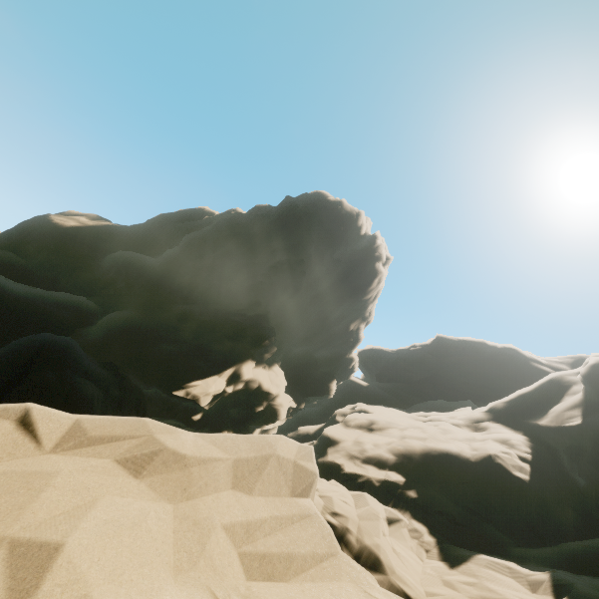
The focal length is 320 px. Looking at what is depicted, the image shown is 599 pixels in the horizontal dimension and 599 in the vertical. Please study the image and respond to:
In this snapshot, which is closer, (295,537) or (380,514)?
(295,537)

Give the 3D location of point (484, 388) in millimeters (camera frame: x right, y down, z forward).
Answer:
(27932, 13294, 49025)

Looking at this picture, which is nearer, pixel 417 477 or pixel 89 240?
pixel 417 477

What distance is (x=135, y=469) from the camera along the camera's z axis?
2.09 meters

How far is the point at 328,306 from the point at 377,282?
18.6ft

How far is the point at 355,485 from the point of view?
19163mm

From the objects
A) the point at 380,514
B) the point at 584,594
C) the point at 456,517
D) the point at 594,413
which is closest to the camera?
the point at 584,594

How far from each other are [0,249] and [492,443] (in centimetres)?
4941

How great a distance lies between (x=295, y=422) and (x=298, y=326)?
88.0 ft

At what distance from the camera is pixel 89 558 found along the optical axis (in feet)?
4.69

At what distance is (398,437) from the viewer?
24.0 m

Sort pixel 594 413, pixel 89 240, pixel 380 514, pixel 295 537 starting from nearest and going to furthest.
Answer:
pixel 295 537
pixel 380 514
pixel 594 413
pixel 89 240

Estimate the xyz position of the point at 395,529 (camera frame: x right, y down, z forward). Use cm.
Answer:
(480, 1156, 1642)

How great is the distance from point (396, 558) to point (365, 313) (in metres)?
25.8

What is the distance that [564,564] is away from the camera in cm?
1514

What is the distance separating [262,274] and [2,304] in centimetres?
1669

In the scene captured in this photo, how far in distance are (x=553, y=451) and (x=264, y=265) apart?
2432cm

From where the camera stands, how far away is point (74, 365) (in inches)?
598

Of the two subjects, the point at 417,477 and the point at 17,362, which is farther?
the point at 417,477

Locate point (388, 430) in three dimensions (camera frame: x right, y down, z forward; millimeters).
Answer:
(7007, 10297, 25651)

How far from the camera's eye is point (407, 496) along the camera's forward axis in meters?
19.0

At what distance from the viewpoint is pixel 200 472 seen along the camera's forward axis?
2301 mm

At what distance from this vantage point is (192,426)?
19.4 meters
